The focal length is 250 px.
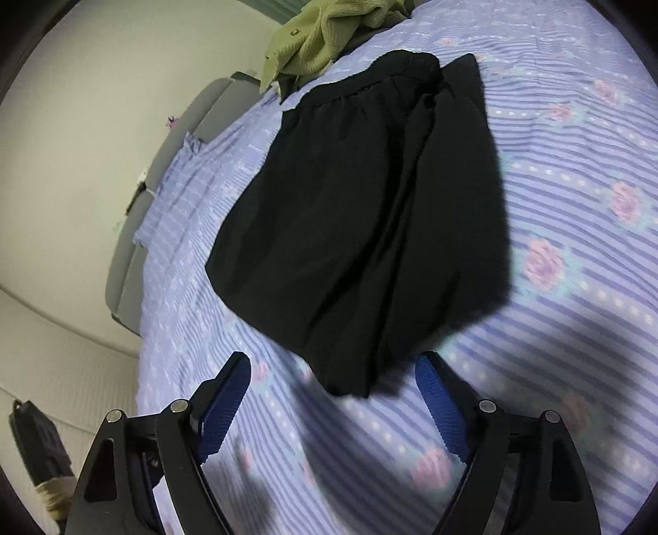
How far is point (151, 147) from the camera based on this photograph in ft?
4.079

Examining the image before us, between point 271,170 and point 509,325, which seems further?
point 271,170

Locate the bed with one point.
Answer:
(576, 288)

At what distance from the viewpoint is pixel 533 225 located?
0.263ft

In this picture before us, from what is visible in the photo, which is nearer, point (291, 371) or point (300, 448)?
point (300, 448)

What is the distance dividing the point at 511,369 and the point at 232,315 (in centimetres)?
22.8

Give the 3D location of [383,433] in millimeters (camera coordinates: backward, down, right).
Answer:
(-95, 64, 22)

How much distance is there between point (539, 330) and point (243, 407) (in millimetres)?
190

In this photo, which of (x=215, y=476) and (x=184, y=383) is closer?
(x=215, y=476)

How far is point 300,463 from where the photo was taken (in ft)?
0.381

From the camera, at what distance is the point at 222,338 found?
0.755 feet

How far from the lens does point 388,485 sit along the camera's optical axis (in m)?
0.082

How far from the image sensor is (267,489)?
122 millimetres

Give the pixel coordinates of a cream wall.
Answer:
(103, 82)

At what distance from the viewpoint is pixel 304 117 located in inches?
9.48

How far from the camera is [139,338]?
1.678 meters

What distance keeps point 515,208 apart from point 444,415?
0.299 ft

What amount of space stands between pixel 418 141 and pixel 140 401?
116.2cm

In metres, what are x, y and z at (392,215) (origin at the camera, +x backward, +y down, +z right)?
(-0.121, -0.034, 0.030)
